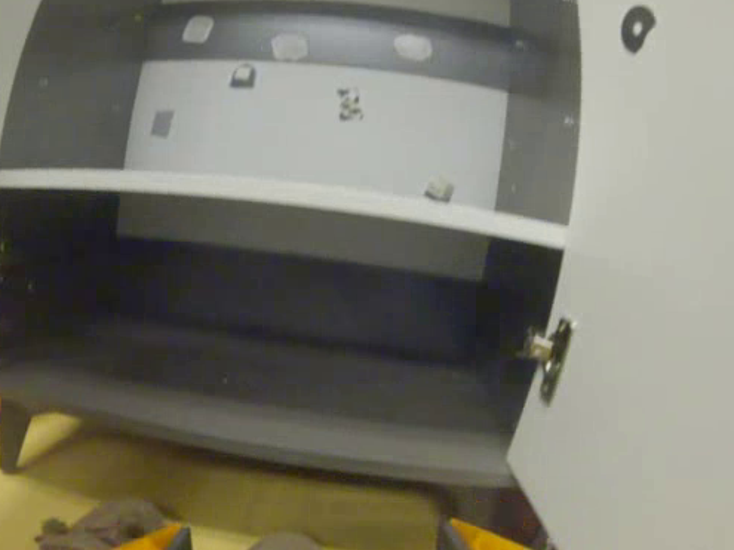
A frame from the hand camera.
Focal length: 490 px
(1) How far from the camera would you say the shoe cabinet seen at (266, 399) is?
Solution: 38 centimetres
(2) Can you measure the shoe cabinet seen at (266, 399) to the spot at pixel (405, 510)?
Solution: 19 centimetres
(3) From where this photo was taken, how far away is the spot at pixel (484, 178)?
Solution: 59 centimetres
